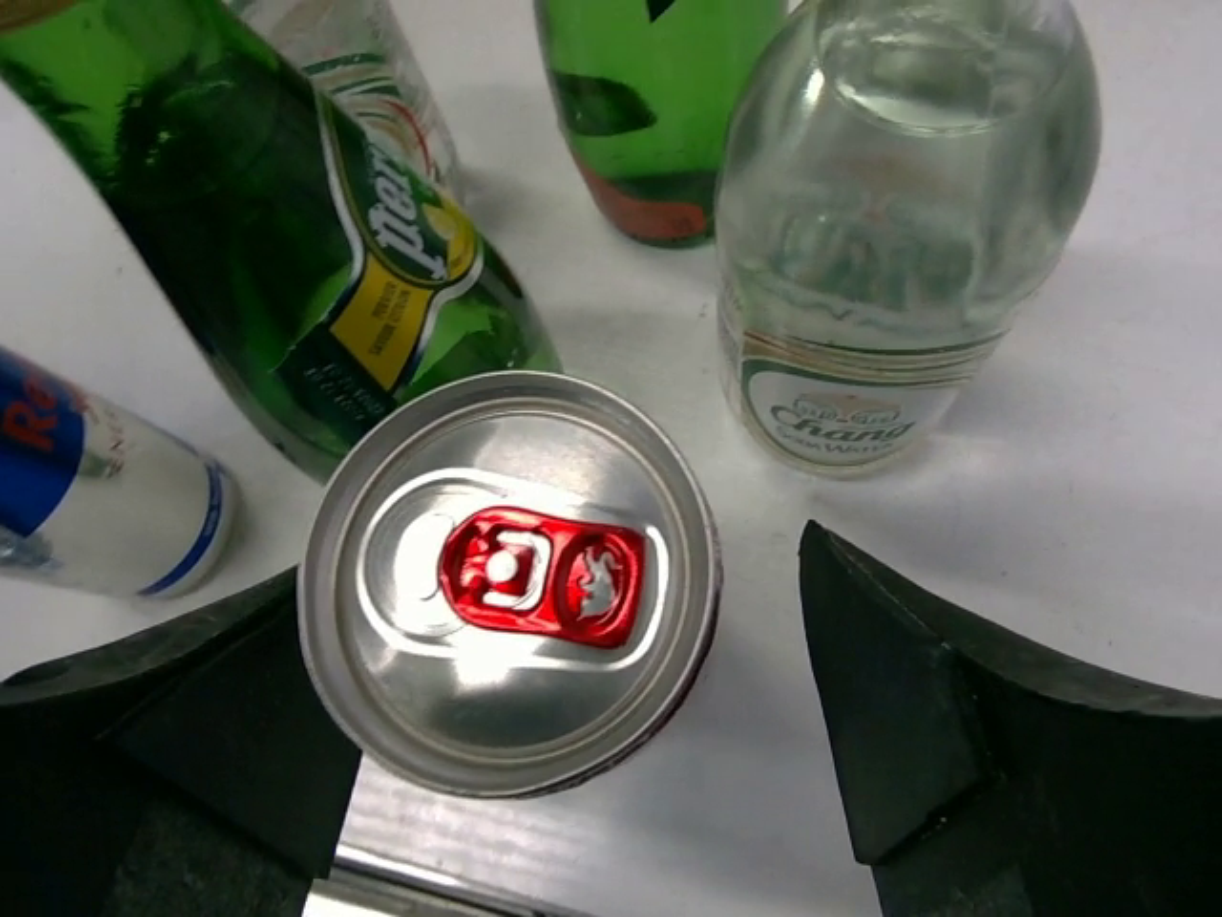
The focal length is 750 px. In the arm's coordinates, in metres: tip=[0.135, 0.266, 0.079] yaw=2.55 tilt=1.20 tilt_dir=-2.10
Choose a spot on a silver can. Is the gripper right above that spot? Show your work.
Silver can: pixel (510, 581)
Where the gripper would land: (599, 548)
Gap right in the image: about 0.001 m
Gap up in the image: about -0.016 m
Image right, in the arm's axes = (cos(yaw), sin(yaw)) = (cos(2.55), sin(2.55)) = (-0.830, 0.558)
Image up, in the arm's axes = (-sin(yaw), cos(yaw)) = (-0.558, -0.830)
Move = gap right * image right + gap up * image up = 0.001 * (-0.830, 0.558) + (-0.016) * (-0.558, -0.830) = (0.008, 0.014) m
Target = tip + move = (0.135, 0.266) + (0.008, 0.014) = (0.143, 0.280) m
Length of the move = sqrt(0.008^2 + 0.014^2) = 0.016 m
Lined up (within 0.02 m)? 0.016 < 0.02, so yes
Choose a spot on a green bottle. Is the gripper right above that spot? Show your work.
Green bottle: pixel (337, 287)
Where the gripper would land: (599, 548)
Gap right in the image: about -0.033 m
Gap up in the image: about 0.032 m
Image right, in the arm's axes = (cos(yaw), sin(yaw)) = (cos(2.55), sin(2.55)) = (-0.830, 0.558)
Image up, in the arm's axes = (-sin(yaw), cos(yaw)) = (-0.558, -0.830)
Move = gap right * image right + gap up * image up = -0.033 * (-0.830, 0.558) + 0.032 * (-0.558, -0.830) = (0.010, -0.045) m
Target = tip + move = (0.135, 0.266) + (0.010, -0.045) = (0.145, 0.221) m
Length of the move = sqrt(0.010^2 + (-0.045)^2) = 0.046 m
Lined up (within 0.02 m)? 0.046 >= 0.02, so no
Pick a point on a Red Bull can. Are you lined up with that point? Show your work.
Red Bull can: pixel (111, 507)
Where the gripper would land: (599, 548)
Gap right in the image: about -0.130 m
Gap up in the image: about 0.016 m
Image right, in the arm's axes = (cos(yaw), sin(yaw)) = (cos(2.55), sin(2.55)) = (-0.830, 0.558)
Image up, in the arm's axes = (-sin(yaw), cos(yaw)) = (-0.558, -0.830)
Move = gap right * image right + gap up * image up = -0.130 * (-0.830, 0.558) + 0.016 * (-0.558, -0.830) = (0.099, -0.086) m
Target = tip + move = (0.135, 0.266) + (0.099, -0.086) = (0.234, 0.180) m
Length of the move = sqrt(0.099^2 + (-0.086)^2) = 0.131 m
Lined up (within 0.02 m)? 0.131 >= 0.02, so no
